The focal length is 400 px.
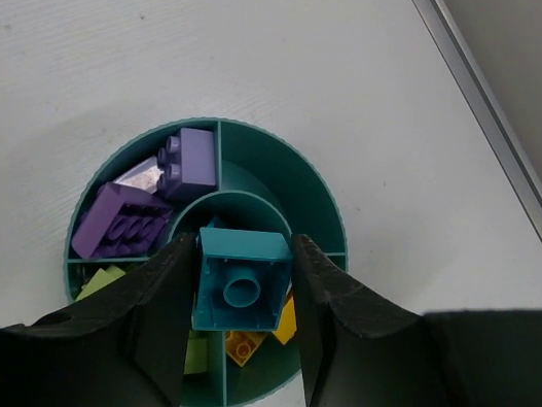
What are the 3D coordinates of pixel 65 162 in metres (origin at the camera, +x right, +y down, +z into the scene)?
(-0.142, -0.028, 0.271)

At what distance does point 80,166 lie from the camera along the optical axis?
0.28 meters

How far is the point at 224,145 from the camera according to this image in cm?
25.0

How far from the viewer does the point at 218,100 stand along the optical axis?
1.047 feet

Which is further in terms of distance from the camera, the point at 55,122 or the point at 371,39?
the point at 371,39

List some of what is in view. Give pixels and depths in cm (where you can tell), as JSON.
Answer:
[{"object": "pale green brick", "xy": [101, 280]}, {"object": "small square teal plastic brick", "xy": [240, 280], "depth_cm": 14.6}]

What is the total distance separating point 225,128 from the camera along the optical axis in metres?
0.22

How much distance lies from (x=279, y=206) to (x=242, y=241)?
0.508 ft

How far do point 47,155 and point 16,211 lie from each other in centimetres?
4.2

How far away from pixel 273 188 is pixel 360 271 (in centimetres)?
11.8

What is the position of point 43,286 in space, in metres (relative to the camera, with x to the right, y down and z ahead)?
(-0.148, 0.054, 0.256)

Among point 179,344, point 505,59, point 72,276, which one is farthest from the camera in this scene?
point 505,59

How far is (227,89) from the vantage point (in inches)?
12.73

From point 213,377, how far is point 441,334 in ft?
0.67

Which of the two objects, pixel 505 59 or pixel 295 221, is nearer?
pixel 295 221

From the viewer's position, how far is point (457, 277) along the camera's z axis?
0.38 m

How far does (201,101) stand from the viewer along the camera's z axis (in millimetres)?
314

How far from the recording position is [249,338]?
25.2cm
